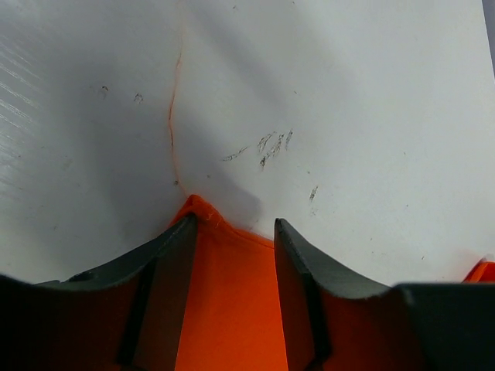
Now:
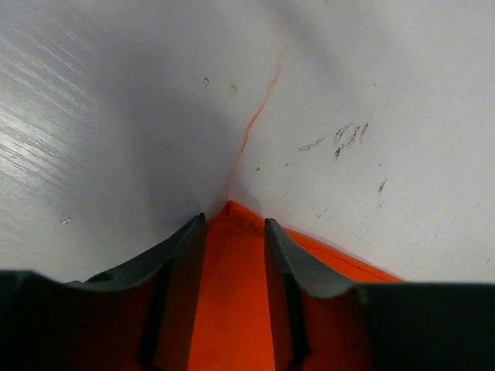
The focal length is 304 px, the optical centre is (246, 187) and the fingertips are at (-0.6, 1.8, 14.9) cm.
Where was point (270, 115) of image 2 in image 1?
[183, 125]
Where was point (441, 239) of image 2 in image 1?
[377, 241]
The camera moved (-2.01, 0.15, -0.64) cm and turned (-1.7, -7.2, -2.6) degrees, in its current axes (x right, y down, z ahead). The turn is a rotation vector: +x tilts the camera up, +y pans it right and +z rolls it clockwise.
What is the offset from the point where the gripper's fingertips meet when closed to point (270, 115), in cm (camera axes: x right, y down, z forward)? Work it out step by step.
In image 1: (183, 125)
Lens distortion: small
Without the rotation = (183, 125) rotated by (1.7, 7.2, 2.6) degrees = (225, 115)
Parallax in x = 225 - 270 = -45 px
Pixels from centre = 225 - 246 = -21 px
Depth = (focal length · move right - pixels from centre · move ahead) / parallax = (304 · (-2.01) - (-21) · (-0.64)) / (-45) = (-611.04 - 13.44) / (-45) = -624.48 / (-45) = 13.9 cm
Right of the camera = (x - centre x) · depth / focal length = (270 - 246) · 13.9 / 304 = 1.1 cm
Down from the camera = (y - centre y) · depth / focal length = (115 - 187) · 13.9 / 304 = -3.3 cm
From the fingertips = (right, down, depth) - fingertips = (1.1, -3.3, 13.9) - (-0.6, 1.8, 14.9) = (1.7, -5.1, -1.0) cm
Would closing now pinch that exact spot? no
